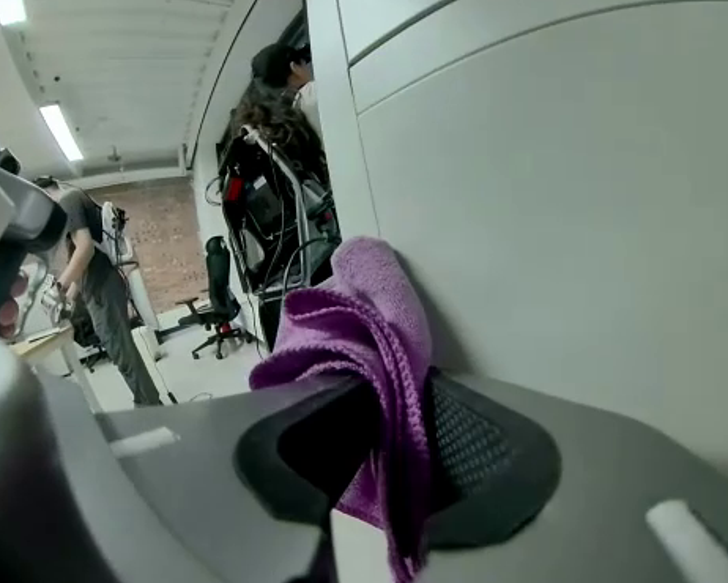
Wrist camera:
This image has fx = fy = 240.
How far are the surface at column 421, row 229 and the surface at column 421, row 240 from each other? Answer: 6 millimeters.
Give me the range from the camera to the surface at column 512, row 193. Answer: 74 millimeters.
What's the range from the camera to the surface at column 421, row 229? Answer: 110 millimeters.
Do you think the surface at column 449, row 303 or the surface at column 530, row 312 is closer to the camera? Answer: The surface at column 530, row 312.
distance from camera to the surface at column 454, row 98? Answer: 75 millimeters.
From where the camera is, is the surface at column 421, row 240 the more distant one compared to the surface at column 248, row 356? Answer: No.
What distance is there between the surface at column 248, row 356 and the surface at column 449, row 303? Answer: 2737 millimeters.
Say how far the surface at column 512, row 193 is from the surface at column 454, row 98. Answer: 49 millimeters.
